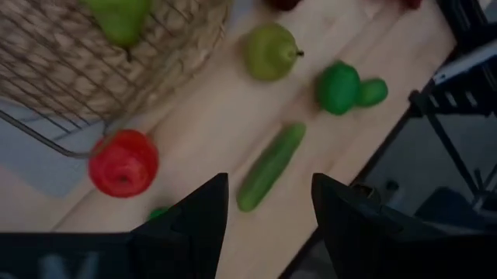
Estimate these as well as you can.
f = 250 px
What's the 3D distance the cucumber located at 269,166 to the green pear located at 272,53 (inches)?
Looks like 6.6 inches.
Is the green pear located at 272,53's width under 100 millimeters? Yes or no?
yes
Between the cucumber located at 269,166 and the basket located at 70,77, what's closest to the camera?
The basket is nearer.
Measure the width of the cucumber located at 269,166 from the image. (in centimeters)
Just about 4.4 centimeters.
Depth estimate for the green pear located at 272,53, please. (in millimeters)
333 millimeters.
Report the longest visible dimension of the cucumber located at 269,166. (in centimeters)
It's 16.7 centimeters long.
